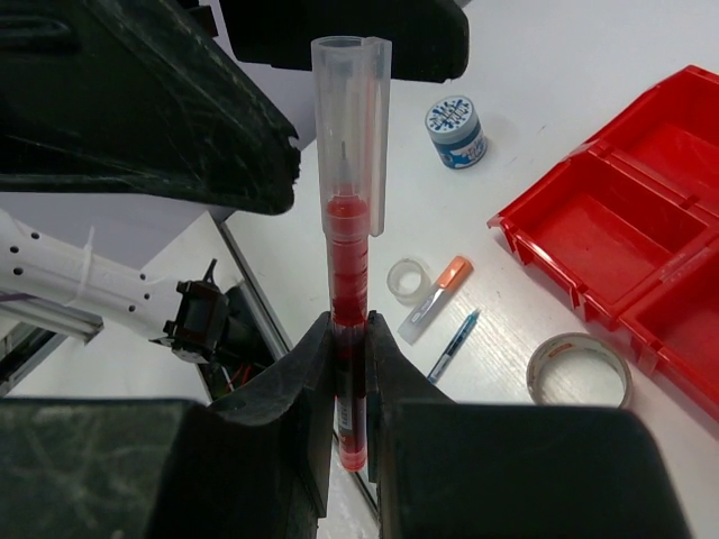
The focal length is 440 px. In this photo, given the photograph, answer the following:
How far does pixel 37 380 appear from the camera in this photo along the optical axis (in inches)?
31.53

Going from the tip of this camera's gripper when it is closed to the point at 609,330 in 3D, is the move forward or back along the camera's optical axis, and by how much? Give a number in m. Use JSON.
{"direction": "forward", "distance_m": 0.274}

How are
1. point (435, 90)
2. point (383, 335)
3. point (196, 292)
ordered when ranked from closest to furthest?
1. point (383, 335)
2. point (196, 292)
3. point (435, 90)

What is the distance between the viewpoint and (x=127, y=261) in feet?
2.55

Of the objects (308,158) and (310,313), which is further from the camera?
(308,158)

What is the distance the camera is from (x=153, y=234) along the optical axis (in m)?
0.77

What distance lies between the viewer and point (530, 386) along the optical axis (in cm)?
39.5

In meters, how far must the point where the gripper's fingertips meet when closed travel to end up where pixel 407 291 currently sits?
0.40

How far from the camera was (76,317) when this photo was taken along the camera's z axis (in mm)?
764

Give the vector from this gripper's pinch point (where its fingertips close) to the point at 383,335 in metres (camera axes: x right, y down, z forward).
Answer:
(0.010, 0.000, -0.030)

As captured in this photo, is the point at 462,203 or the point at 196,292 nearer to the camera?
the point at 196,292

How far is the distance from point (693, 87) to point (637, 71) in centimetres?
12.3

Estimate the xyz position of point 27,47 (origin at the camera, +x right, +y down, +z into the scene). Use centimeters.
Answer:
(-5.1, -3.2, 6.5)

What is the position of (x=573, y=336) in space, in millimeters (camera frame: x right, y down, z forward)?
(187, 64, 402)

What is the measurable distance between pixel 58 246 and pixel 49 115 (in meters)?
0.42

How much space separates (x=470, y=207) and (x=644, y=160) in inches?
7.82

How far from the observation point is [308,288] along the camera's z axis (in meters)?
0.62

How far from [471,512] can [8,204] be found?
803 mm

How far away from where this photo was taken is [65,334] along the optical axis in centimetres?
76.4

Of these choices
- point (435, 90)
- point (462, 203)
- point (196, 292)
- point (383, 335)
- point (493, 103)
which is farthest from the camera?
point (435, 90)

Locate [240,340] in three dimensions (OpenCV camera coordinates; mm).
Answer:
(-168, 97, 575)

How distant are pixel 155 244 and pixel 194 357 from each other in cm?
34.9

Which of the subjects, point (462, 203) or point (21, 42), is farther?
point (462, 203)

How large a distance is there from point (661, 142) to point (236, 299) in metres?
0.58

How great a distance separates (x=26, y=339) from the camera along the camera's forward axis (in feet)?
2.89

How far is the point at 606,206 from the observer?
1.573 ft

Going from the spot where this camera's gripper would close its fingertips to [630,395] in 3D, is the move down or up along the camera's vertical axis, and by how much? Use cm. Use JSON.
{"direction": "down", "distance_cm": 8.9}
